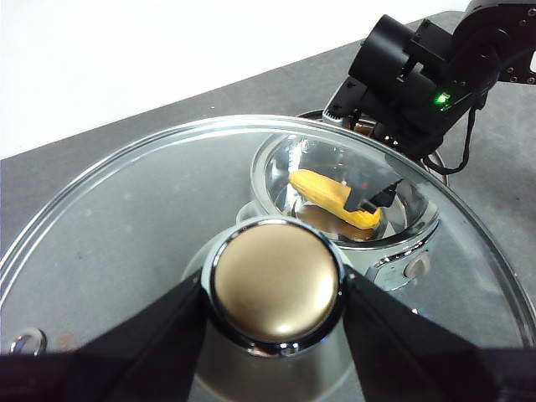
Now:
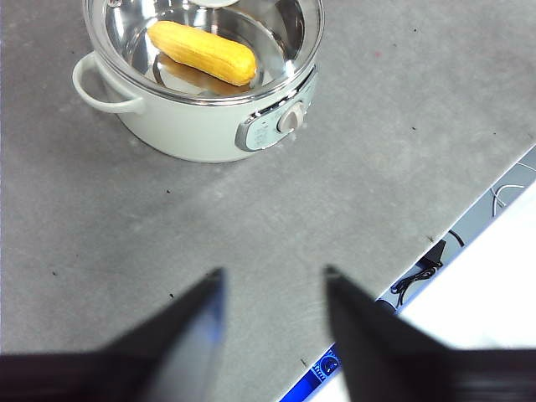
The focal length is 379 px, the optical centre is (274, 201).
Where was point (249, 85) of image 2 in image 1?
[372, 230]
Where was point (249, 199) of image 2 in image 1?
hidden
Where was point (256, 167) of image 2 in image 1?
hidden
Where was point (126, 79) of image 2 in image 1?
hidden
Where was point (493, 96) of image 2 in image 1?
out of view
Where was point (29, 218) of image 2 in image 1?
hidden
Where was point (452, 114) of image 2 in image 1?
out of view
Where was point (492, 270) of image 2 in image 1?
out of view
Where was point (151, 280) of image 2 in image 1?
out of view
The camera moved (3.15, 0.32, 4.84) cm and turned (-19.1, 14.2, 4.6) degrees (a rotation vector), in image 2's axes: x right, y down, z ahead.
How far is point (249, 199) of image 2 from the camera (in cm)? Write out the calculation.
Same point in image 1: hidden, so can't triangulate
Depth by eye ≈ 46.5 cm
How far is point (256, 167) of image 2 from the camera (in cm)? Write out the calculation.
Same point in image 1: hidden, so can't triangulate
Depth by eye ≈ 48.3 cm
